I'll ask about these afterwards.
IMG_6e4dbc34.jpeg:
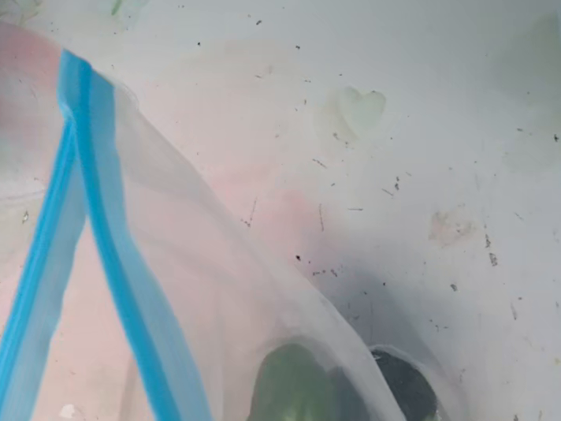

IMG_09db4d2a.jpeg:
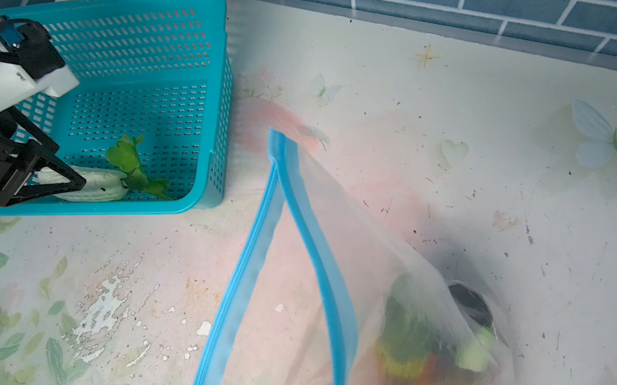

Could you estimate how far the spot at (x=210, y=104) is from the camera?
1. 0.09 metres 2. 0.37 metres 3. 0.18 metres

2.

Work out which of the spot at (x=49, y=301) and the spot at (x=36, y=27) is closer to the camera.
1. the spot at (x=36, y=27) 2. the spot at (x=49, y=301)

1.

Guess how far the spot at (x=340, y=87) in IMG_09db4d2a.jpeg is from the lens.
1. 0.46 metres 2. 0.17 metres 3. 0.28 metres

1.

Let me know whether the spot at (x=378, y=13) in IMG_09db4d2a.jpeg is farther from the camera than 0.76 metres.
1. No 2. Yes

1.

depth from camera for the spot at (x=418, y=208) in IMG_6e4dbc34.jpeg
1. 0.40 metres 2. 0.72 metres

1.

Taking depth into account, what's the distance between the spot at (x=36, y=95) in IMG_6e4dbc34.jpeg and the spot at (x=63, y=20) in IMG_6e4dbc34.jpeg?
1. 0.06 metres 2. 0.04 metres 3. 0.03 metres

1.

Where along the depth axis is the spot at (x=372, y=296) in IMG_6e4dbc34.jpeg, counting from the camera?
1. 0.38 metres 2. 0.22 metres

1.

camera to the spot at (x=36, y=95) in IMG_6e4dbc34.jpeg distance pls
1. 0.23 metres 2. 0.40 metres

2.

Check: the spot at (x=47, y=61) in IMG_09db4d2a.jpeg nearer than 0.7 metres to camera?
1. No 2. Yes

2.

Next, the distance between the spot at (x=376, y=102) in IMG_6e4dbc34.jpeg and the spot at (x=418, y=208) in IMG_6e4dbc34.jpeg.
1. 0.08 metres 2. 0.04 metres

1.

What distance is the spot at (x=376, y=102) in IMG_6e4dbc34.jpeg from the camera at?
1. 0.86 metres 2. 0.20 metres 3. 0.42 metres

3.

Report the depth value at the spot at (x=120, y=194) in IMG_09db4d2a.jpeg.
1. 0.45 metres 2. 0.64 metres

1.

